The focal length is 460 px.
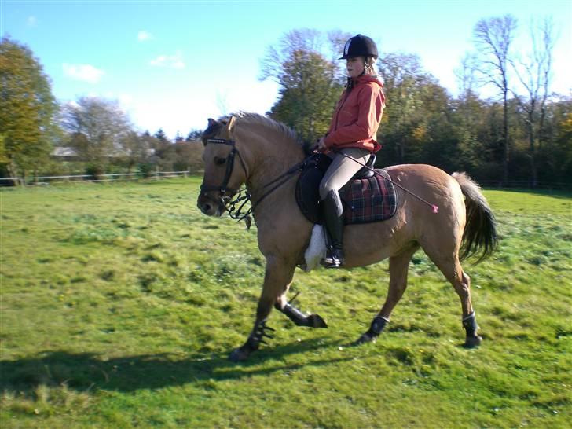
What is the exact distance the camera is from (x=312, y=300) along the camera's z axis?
7.28 meters

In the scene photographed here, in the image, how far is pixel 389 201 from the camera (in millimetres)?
5438

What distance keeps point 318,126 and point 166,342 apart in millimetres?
35192

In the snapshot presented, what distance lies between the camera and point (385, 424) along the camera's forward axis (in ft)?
13.3

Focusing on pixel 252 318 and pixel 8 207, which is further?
pixel 8 207

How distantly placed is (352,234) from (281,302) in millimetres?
1311

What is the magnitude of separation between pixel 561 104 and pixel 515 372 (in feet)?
159

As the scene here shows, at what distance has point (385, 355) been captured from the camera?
5.38m

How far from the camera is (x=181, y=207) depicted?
20.5 m

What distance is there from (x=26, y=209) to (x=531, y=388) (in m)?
18.9

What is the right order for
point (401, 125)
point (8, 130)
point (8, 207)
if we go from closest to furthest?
point (8, 207), point (8, 130), point (401, 125)

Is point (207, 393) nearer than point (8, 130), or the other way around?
point (207, 393)

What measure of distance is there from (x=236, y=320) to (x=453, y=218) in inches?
124

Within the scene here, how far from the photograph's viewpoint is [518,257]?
10.1 m

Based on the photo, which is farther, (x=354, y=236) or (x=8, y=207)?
(x=8, y=207)

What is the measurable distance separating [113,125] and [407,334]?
4862 centimetres

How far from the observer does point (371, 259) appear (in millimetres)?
5586

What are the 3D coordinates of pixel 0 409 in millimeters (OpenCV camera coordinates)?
(-2465, 1685, 3977)

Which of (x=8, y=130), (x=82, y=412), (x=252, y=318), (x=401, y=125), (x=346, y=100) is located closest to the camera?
(x=82, y=412)

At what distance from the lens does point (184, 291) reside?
7.41 meters

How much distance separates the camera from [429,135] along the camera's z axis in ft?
152

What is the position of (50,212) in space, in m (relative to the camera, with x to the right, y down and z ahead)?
(-8.76, -0.07, 17.14)

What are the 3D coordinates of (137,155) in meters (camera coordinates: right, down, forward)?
(-15.89, -6.33, 49.16)
